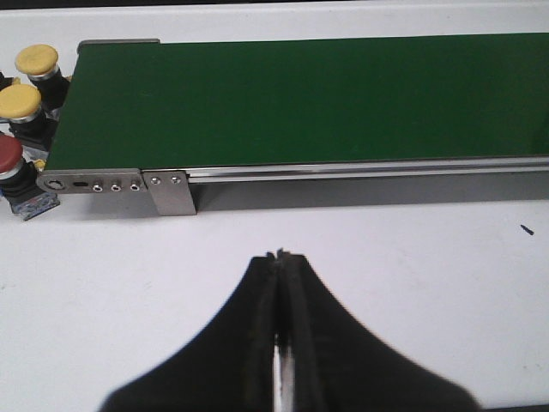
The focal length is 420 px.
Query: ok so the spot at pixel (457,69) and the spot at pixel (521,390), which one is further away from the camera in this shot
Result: the spot at pixel (457,69)
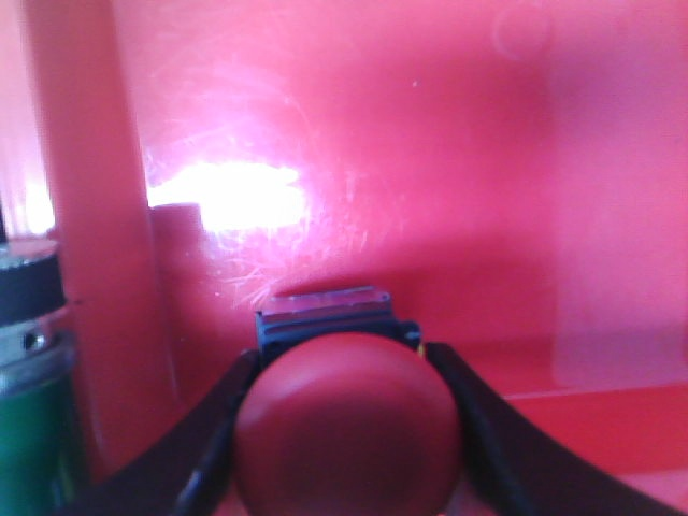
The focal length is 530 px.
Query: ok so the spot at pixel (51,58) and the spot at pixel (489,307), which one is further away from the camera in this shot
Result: the spot at pixel (489,307)
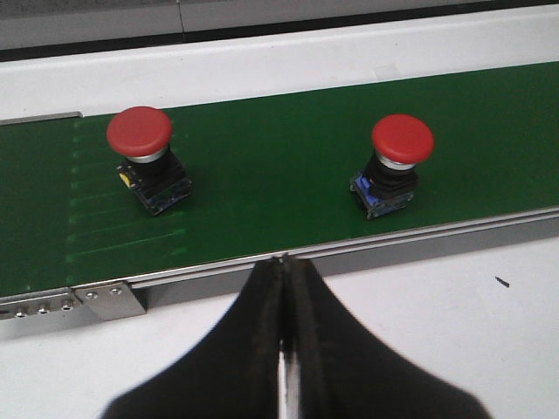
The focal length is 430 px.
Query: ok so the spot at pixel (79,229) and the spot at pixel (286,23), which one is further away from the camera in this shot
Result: the spot at pixel (286,23)
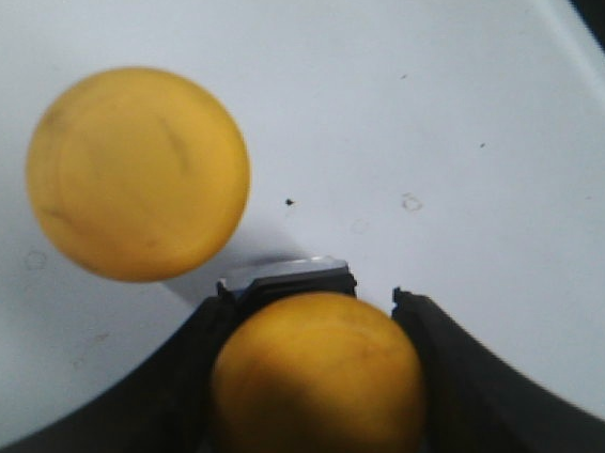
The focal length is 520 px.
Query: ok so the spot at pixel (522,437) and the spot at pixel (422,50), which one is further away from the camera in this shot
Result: the spot at pixel (422,50)
